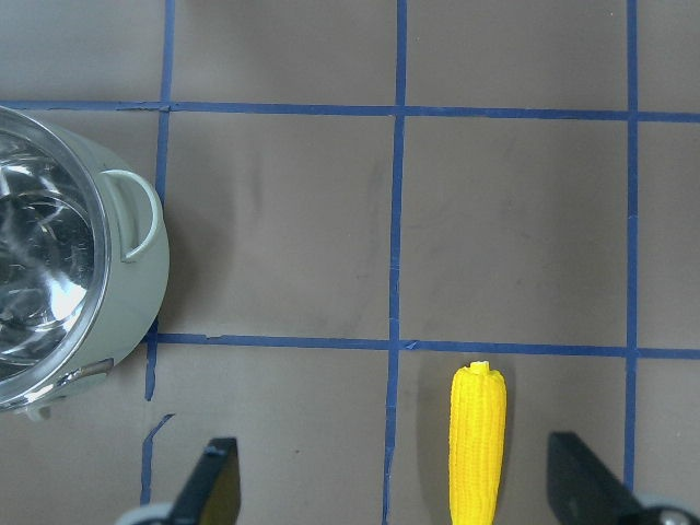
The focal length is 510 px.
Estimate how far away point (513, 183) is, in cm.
50.9
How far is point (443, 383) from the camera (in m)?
0.505
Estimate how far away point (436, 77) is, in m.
0.514
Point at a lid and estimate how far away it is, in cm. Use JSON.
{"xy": [51, 223], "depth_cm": 47.0}
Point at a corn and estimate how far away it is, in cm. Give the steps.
Location: (477, 410)
Edges: (450, 442), (503, 444)
Span in pixels = √((503 − 450)² + (444 − 442)²) = 53 px
Real span ≈ 4.8 cm
Distance = focal length × real span ÷ span in pixels = 510 × 4.8 ÷ 53 = 46.2 cm
